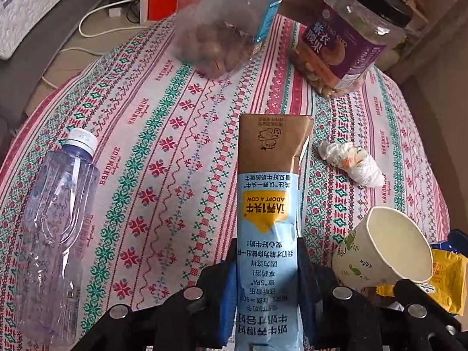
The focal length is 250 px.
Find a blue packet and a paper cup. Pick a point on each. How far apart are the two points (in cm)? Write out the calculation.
Blue packet: at (269, 334), depth ~ 9.2 cm
Paper cup: at (370, 260), depth ~ 18.0 cm
Offset across the image ~ 8.1 cm
Depth offset = 18.0 - 9.2 = 8.8 cm
Straight-line distance = sqrt(offset across the image**2 + depth offset**2) = sqrt(8.1**2 + 8.8**2) = 12.0 cm
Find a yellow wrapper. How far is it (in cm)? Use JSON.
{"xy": [446, 287], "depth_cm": 21.7}
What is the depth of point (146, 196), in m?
0.207
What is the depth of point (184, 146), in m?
0.237
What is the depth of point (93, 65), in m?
0.253
